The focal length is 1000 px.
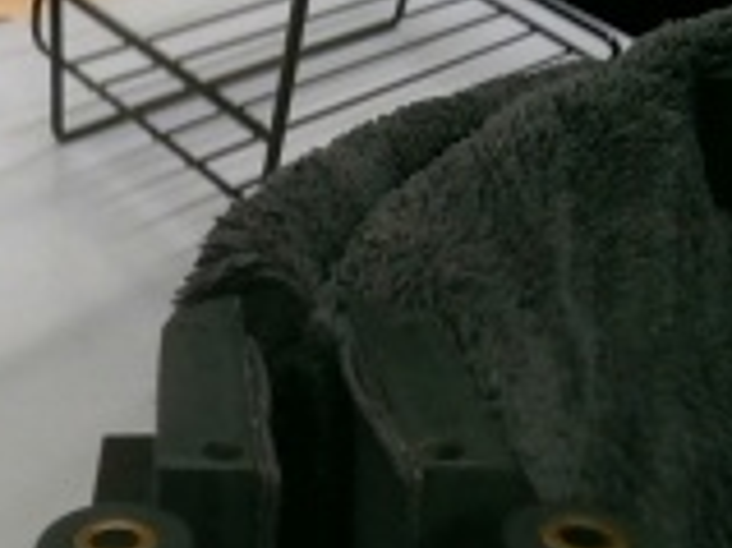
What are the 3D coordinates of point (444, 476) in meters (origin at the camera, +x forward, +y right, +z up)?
(0.073, 0.005, -0.015)

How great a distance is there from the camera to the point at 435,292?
11.8cm

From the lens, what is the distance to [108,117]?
386mm

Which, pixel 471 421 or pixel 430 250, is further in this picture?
pixel 430 250

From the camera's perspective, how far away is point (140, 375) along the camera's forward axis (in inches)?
11.32

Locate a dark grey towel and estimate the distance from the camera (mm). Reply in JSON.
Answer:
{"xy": [619, 352], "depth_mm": 152}

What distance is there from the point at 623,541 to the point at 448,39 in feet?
1.46

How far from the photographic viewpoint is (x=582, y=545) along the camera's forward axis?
0.07m

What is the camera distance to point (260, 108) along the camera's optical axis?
41.5 cm

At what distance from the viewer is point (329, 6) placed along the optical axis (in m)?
0.49

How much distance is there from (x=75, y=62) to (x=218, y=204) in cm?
10.6

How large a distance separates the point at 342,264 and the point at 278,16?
1.271 feet

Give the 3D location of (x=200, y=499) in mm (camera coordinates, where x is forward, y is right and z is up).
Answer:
(74, -12, -17)

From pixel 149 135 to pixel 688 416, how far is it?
0.27 metres

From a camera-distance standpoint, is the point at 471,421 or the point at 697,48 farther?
the point at 697,48

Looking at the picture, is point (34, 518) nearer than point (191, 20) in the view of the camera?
Yes

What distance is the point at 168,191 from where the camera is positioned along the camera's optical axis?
35.7 cm

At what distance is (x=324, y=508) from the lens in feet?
0.30
